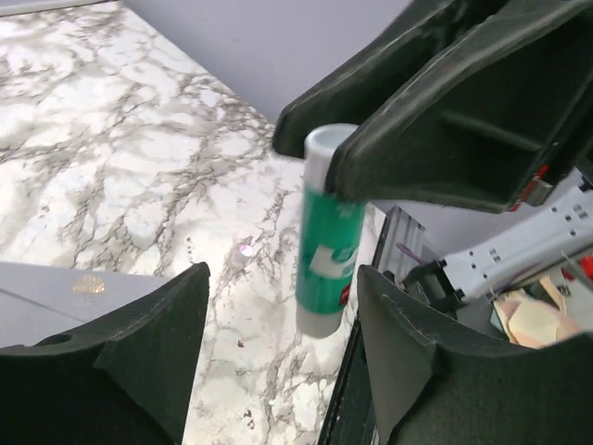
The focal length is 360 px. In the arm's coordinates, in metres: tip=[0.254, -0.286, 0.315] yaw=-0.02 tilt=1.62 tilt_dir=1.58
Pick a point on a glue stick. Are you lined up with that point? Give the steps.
Glue stick: at (332, 222)
Where the gripper would land if lowered vertically: (283, 273)
Error right in the image ≈ -0.014 m, after correcting for the viewing angle (in raw pixels, the point is right of the landing spot)
Error up in the image ≈ -0.021 m, after correcting for the viewing angle (in raw pixels, the point is above the landing spot)
Image right, in the arm's axes = (cos(yaw), sin(yaw)) = (cos(-0.02), sin(-0.02)) = (1.000, -0.020)
Image up, in the arm's axes = (-sin(yaw), cos(yaw)) = (0.020, 1.000)
Move = error right × image right + error up × image up = -0.014 × (1.000, -0.020) + (-0.021) × (0.020, 1.000) = (-0.014, -0.021) m
Goal = tip + move = (0.254, -0.286) + (-0.014, -0.021) = (0.240, -0.307) m
Distance to move = √((-0.014)² + (-0.021)²) = 0.025 m
Lined up (within 0.02 m)? 0.025 ≥ 0.02, so no
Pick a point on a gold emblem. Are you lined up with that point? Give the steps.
Gold emblem: at (89, 285)
Where the gripper would land if lowered vertically: (283, 273)
Error right in the image ≈ -0.089 m
Error up in the image ≈ 0.133 m, after correcting for the viewing angle (in raw pixels, the point is below the landing spot)
Image right, in the arm's axes = (cos(yaw), sin(yaw)) = (cos(-0.02), sin(-0.02)) = (1.000, -0.020)
Image up, in the arm's axes = (-sin(yaw), cos(yaw)) = (0.020, 1.000)
Move = error right × image right + error up × image up = -0.089 × (1.000, -0.020) + 0.133 × (0.020, 1.000) = (-0.086, 0.135) m
Goal = tip + move = (0.254, -0.286) + (-0.086, 0.135) = (0.168, -0.151) m
Distance to move = √((-0.086)² + 0.135²) = 0.160 m
Lined up (within 0.02 m)? 0.160 ≥ 0.02, so no
